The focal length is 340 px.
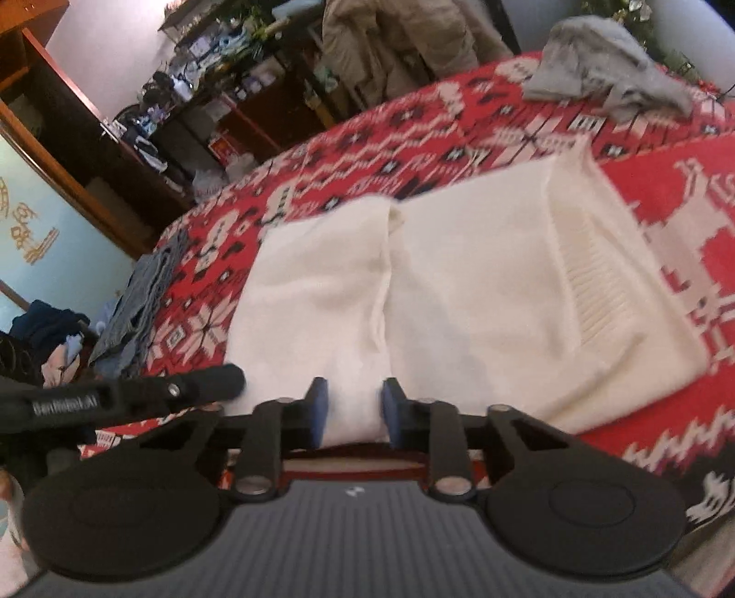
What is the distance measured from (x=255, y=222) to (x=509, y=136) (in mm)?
329

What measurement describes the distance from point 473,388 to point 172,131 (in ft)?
8.483

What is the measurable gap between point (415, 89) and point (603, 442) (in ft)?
4.009

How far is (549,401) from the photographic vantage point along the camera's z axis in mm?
132

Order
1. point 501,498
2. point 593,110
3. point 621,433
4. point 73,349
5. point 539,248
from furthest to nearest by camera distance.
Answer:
1. point 73,349
2. point 593,110
3. point 539,248
4. point 621,433
5. point 501,498

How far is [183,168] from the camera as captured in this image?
204.1cm

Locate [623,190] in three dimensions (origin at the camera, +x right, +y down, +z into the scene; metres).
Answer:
(0.195, -0.081, 0.178)

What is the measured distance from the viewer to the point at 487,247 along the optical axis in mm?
200

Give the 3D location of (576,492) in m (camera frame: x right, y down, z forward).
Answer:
(0.042, 0.035, 0.046)

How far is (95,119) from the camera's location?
1.420 meters

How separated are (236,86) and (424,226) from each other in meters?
1.891

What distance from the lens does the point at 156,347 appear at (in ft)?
1.288

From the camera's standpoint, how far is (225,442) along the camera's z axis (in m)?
0.079

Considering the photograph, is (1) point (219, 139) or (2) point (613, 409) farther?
(1) point (219, 139)

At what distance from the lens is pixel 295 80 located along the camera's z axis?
1.475 m

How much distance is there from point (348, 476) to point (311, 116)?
183.9cm

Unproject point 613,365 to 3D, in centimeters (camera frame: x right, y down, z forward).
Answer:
(12.0, 2.9, 12.1)

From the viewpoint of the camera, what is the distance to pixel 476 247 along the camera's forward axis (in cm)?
20.5

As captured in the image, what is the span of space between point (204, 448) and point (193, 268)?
0.455 metres

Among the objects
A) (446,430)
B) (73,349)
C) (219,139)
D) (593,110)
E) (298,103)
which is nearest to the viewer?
(446,430)

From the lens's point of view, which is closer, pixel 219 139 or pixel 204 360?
pixel 204 360

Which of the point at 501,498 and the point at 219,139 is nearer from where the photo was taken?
the point at 501,498

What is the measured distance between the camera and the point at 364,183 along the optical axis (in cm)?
35.3
